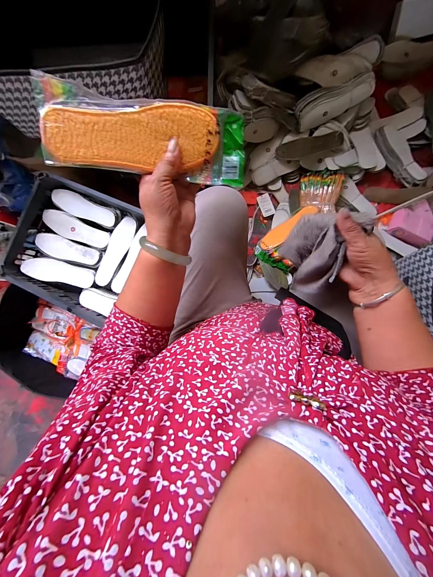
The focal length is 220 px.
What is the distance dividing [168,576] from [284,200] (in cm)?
89.7

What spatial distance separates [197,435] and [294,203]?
835mm

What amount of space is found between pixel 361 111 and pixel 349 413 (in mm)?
1014

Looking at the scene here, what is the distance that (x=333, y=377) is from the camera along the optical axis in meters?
0.217

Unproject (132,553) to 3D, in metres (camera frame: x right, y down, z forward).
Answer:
(-0.044, 0.140, 0.111)

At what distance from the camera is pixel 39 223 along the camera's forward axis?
0.690m

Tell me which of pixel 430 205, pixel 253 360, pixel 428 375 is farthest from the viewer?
pixel 430 205

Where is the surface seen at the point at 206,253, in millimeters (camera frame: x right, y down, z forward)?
(-19, -64, 404)

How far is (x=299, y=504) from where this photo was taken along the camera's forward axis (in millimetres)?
132

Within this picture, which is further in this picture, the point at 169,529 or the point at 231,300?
the point at 231,300

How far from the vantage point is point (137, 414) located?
0.180m

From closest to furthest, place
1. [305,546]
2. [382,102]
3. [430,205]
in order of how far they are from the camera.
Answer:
1. [305,546]
2. [430,205]
3. [382,102]

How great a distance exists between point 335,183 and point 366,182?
194mm

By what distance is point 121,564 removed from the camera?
107 millimetres

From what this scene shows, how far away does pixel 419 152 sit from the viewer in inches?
30.77

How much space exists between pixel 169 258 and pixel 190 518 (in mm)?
239

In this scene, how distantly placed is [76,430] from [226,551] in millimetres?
126

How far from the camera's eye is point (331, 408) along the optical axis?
0.180 meters

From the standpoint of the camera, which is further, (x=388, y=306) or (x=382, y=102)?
(x=382, y=102)

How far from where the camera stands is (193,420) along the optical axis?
0.569ft

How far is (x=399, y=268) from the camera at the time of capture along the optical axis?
61.6 cm

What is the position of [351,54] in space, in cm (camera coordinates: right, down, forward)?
(43.6, -75.3, 71.3)
